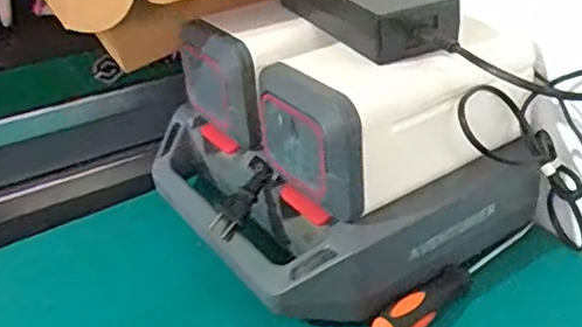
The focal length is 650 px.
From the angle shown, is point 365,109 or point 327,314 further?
point 327,314

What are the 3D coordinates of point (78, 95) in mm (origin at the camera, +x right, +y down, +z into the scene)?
(-208, -68, 664)

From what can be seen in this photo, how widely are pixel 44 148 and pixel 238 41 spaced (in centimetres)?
26.5

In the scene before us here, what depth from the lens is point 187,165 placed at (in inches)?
23.91

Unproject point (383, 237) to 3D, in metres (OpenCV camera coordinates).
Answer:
(0.063, 0.050, 0.439)

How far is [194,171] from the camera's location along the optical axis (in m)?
0.618

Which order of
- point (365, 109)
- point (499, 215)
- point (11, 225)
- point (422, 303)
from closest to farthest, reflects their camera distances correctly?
point (365, 109), point (422, 303), point (499, 215), point (11, 225)

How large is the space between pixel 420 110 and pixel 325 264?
12.3 cm

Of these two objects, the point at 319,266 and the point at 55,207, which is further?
the point at 55,207

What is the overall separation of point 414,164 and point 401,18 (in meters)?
0.103

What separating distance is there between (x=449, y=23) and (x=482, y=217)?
5.92 inches

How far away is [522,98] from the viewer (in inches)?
19.36

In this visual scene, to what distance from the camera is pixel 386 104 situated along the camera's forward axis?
41.9 cm

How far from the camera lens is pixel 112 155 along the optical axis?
714 millimetres

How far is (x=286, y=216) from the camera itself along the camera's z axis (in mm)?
521

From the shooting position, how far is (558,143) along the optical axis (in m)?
0.504

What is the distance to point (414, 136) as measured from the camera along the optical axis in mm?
445

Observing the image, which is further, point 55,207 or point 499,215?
point 55,207

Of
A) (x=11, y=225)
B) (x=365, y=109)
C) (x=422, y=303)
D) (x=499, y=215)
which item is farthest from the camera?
(x=11, y=225)

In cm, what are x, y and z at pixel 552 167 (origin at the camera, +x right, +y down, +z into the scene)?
(19.3, 0.3, 46.6)

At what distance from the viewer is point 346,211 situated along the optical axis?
447 mm

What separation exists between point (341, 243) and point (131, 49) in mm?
266

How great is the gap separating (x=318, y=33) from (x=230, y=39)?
0.075 meters
